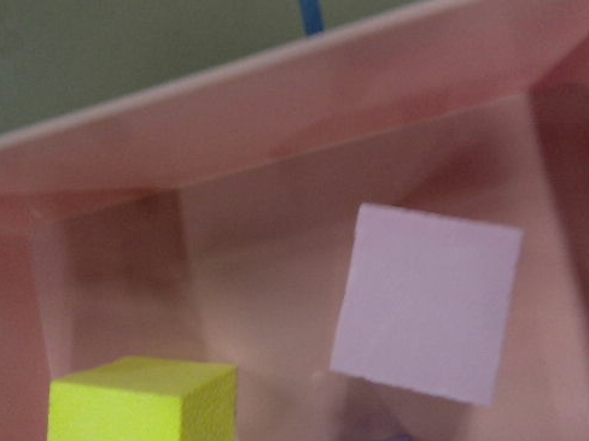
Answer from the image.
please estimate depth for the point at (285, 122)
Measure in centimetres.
24.0 centimetres
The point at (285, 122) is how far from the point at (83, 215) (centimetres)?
14.9 centimetres
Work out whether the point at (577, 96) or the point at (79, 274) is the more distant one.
the point at (79, 274)
